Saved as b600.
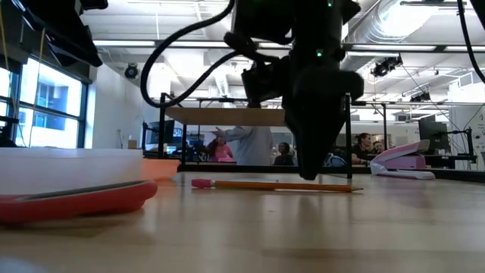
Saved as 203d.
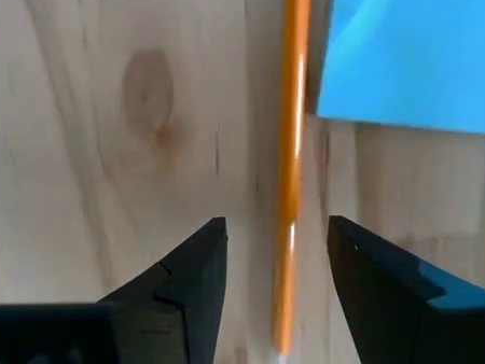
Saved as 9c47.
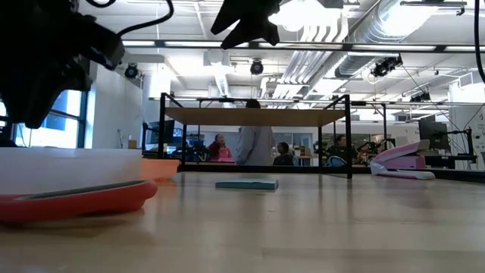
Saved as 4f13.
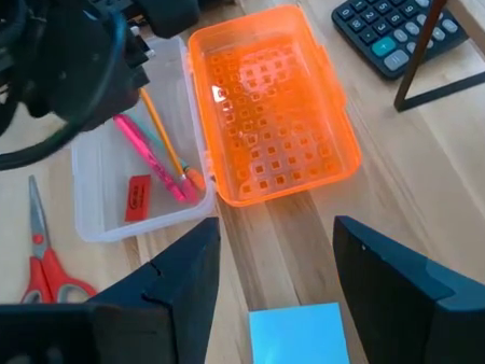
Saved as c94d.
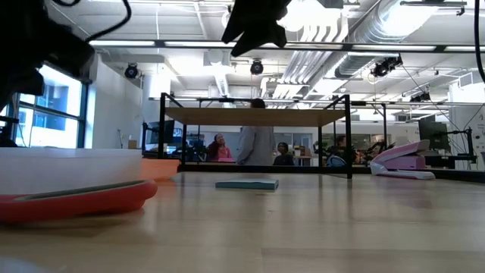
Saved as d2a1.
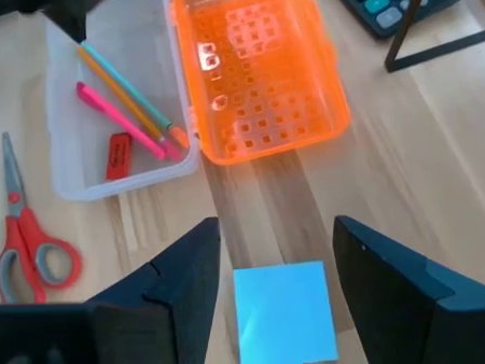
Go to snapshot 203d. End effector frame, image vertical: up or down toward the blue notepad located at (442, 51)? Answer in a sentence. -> For pointing at the blue notepad located at (442, 51), the required shift in the wrist image is up.
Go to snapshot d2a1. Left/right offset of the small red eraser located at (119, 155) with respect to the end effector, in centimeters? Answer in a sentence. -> Centering the tool tip on the small red eraser located at (119, 155) calls for a sideways translation of 13.7 cm to the left.
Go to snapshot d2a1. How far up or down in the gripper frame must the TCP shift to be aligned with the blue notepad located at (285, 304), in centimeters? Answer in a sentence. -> To bring the jaws onto the blue notepad located at (285, 304) vertically in the wrist view, the gripper should travel 14.6 cm down.
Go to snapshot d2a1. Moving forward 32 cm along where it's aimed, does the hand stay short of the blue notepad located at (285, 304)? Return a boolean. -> False
